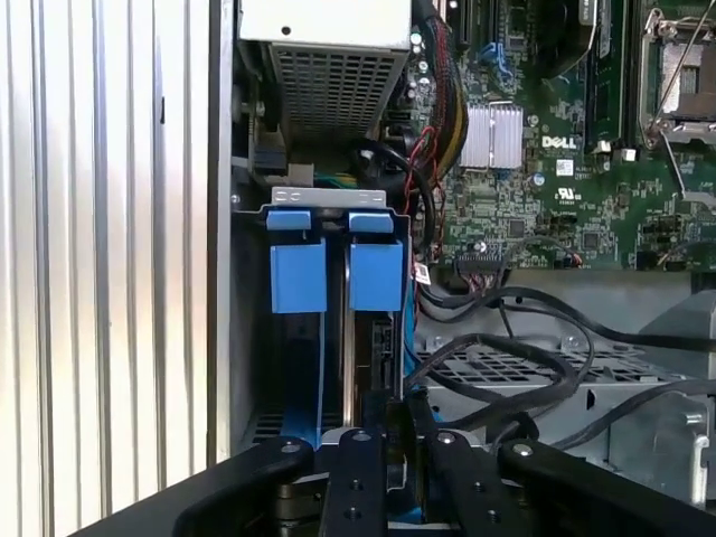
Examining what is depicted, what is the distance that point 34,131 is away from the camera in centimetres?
29.8

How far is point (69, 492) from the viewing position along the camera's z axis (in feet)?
1.00

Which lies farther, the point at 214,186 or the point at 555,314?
the point at 555,314

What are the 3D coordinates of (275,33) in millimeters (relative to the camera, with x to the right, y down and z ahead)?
(-29, -86, 157)

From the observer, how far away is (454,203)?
1.040 feet

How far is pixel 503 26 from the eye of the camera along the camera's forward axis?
12.41 inches

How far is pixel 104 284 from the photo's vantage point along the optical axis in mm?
307

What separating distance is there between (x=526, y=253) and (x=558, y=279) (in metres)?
0.04

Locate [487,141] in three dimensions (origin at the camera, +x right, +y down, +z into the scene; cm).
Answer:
(9.2, -9.4, 31.2)

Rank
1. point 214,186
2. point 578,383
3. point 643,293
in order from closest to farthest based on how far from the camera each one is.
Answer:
1. point 214,186
2. point 578,383
3. point 643,293

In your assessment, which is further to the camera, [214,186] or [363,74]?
[363,74]

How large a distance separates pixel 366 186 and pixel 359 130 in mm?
36

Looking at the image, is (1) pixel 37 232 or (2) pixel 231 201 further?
(1) pixel 37 232

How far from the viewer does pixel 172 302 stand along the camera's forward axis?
1.026 feet

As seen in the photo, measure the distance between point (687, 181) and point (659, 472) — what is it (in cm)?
23.8

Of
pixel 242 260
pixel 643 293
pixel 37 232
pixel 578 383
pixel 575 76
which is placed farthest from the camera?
pixel 643 293

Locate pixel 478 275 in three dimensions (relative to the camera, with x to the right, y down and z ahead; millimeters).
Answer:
(87, 1, 318)

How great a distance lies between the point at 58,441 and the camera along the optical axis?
30.4 cm

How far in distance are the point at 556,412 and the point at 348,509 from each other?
0.20 metres

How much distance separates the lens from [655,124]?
0.33 metres

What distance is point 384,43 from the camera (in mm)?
161

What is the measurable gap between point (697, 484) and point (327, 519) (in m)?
0.19

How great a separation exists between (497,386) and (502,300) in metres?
0.09
